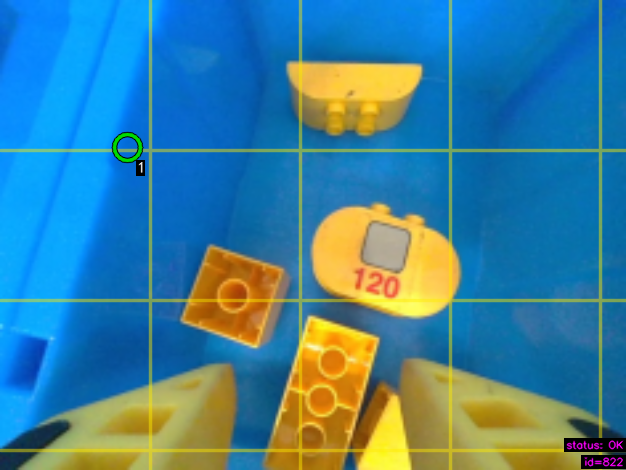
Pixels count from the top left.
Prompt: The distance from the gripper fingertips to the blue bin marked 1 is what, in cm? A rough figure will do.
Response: approximately 8 centimetres

